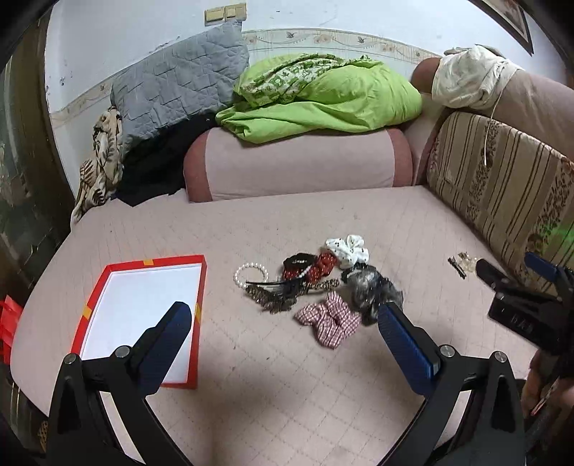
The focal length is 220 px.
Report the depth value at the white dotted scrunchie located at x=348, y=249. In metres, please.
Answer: around 0.393 m
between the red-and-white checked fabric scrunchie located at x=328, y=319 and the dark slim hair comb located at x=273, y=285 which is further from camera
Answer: the dark slim hair comb
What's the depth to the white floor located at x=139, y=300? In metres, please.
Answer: around 0.345 m
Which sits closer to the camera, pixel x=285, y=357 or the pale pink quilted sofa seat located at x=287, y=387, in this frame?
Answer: the pale pink quilted sofa seat located at x=287, y=387
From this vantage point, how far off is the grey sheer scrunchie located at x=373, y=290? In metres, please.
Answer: around 0.315 m
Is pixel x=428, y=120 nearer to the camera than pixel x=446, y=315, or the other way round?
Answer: pixel x=446, y=315
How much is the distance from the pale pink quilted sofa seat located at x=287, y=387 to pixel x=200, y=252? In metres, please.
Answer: around 0.335 m
